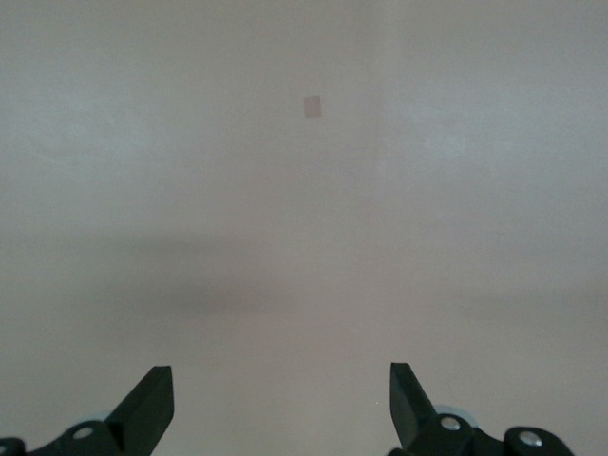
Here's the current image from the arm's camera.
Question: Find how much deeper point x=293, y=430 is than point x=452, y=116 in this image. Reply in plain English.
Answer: The gap is 8 centimeters.

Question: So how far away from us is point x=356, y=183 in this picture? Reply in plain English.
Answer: Its depth is about 54 centimeters.

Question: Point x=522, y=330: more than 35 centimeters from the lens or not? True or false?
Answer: True

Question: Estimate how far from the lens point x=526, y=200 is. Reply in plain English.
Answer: About 54 centimeters from the camera.

